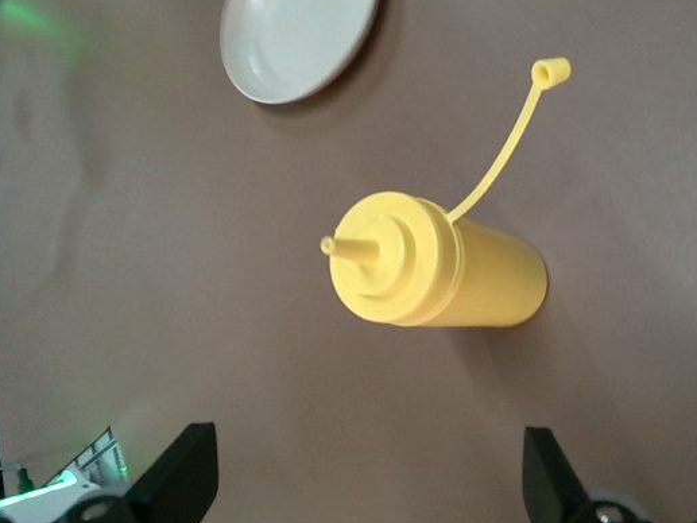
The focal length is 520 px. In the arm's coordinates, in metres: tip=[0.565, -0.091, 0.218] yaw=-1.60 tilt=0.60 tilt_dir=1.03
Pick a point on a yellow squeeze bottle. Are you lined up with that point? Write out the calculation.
Yellow squeeze bottle: pixel (413, 263)
Where the gripper would land if it went straight down: (560, 380)
Error right in the image ~ -0.018 m
Error up in the image ~ 0.064 m
Image right, in the arm's axes = (cos(yaw), sin(yaw)) = (cos(-1.60), sin(-1.60)) = (-0.029, -1.000)
Image up, in the arm's axes = (-sin(yaw), cos(yaw)) = (1.000, -0.029)
Move = error right * image right + error up * image up = -0.018 * (-0.029, -1.000) + 0.064 * (1.000, -0.029) = (0.065, 0.016) m
New position = tip + move = (0.565, -0.091) + (0.065, 0.016) = (0.630, -0.075) m
Distance to move = sqrt(0.065**2 + 0.016**2) = 0.067 m
Lined up (within 0.02 m)? 0.067 >= 0.02, so no
